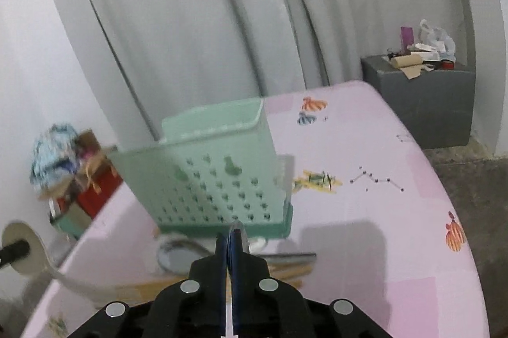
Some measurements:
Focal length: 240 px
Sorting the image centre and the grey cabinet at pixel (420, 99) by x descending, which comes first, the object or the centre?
the object
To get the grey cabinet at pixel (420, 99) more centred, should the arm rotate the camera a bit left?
no
